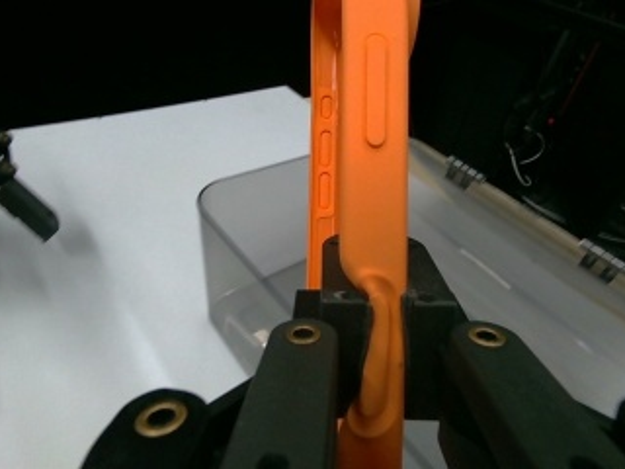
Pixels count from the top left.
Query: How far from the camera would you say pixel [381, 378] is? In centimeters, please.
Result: Pixel [381, 378] sits about 8cm away.
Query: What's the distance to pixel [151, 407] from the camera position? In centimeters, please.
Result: Pixel [151, 407] sits about 6cm away.
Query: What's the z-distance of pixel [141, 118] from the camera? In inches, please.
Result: Maybe 20in.
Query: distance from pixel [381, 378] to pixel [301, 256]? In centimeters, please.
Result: Around 27cm, point to point.
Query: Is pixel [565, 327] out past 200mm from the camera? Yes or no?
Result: yes
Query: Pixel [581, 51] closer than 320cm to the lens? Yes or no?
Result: yes
